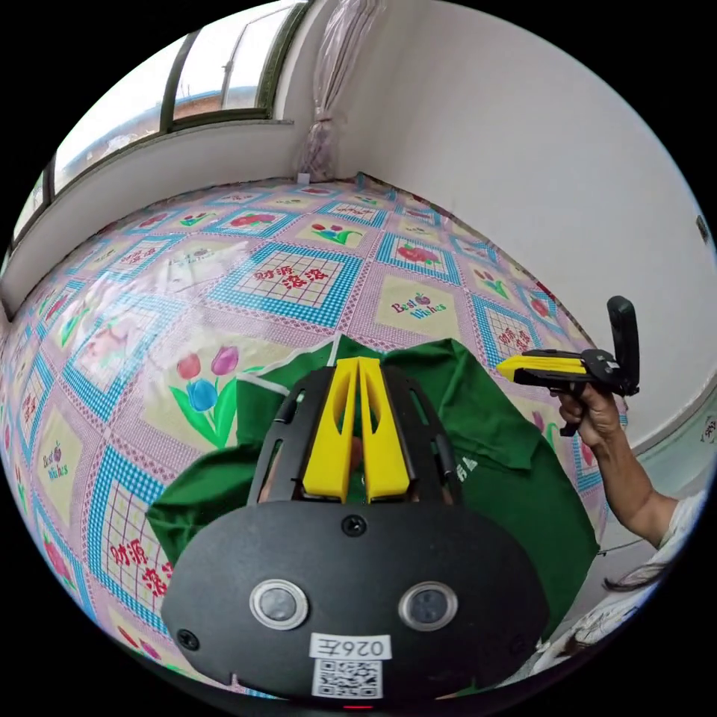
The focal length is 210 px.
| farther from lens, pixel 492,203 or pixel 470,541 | pixel 492,203 |
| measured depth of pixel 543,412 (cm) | 31.2 |
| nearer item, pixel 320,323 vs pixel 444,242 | pixel 320,323 |
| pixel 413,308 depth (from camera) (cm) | 37.8 |
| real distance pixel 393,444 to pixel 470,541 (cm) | 4.3 |
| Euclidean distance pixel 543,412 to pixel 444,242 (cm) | 64.4 |
